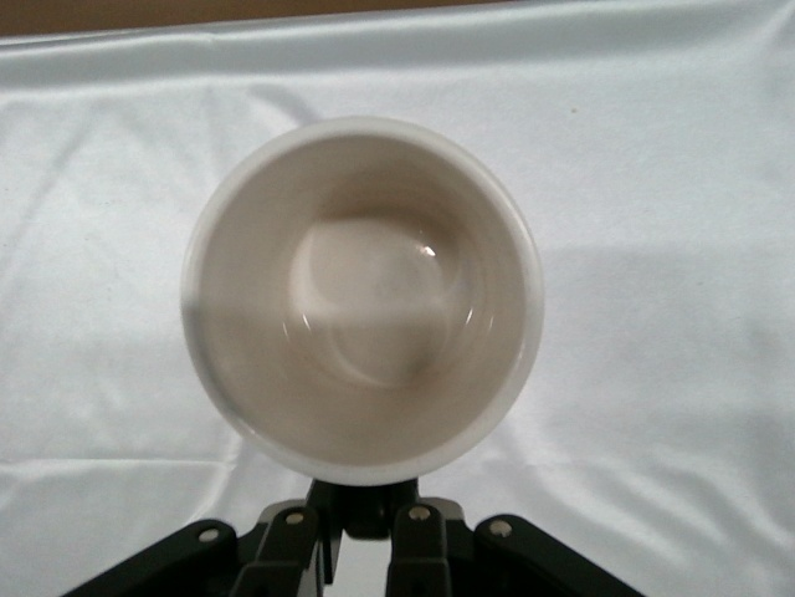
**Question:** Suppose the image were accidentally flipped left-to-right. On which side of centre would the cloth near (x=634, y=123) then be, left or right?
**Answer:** left

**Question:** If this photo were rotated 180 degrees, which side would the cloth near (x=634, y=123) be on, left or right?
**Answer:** left

